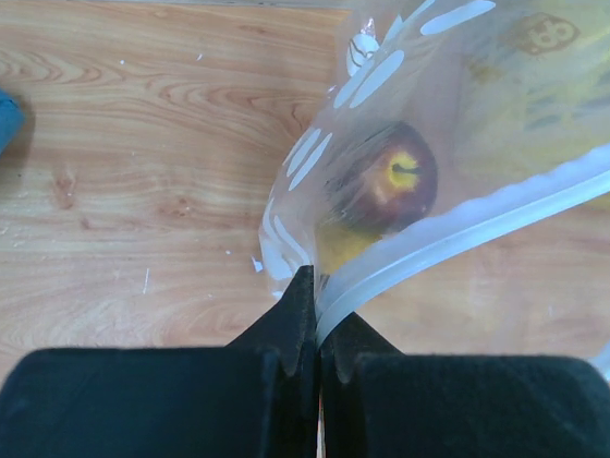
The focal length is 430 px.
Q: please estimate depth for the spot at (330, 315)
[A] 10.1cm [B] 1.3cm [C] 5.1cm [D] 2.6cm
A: A
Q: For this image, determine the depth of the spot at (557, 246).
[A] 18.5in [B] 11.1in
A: A
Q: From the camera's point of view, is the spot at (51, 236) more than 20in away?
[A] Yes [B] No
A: B
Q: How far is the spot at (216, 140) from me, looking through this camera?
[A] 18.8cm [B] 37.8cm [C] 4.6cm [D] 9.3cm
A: B
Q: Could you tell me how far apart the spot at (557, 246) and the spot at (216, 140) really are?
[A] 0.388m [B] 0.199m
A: A
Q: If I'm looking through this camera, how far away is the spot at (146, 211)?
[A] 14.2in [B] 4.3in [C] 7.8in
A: A
